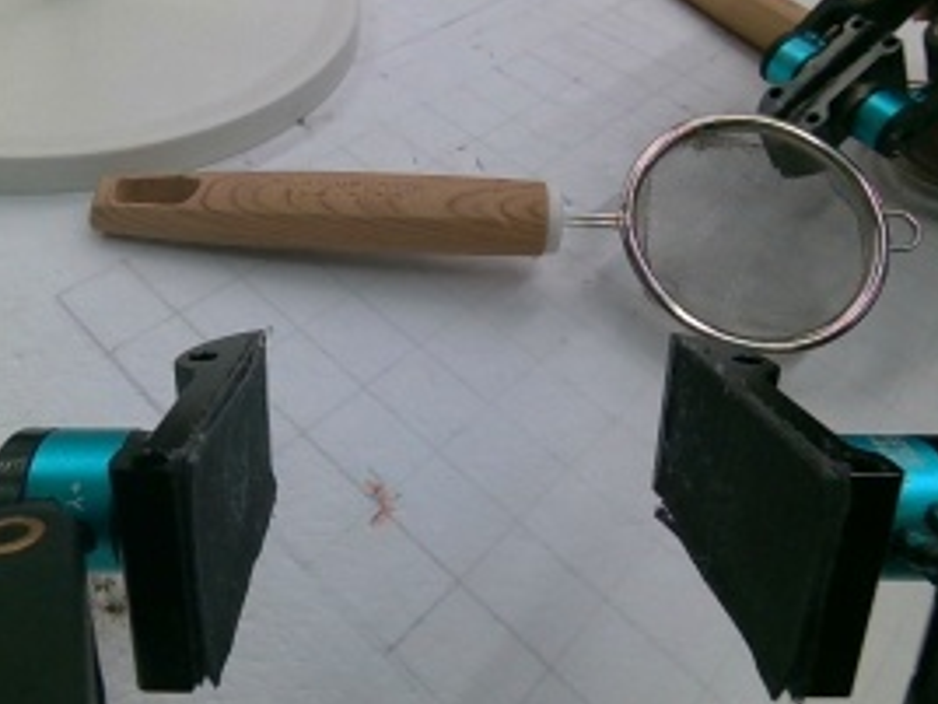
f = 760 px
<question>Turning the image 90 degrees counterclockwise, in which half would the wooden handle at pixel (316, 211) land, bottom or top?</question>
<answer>bottom</answer>
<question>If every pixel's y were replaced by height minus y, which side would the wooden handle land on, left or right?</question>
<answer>left</answer>
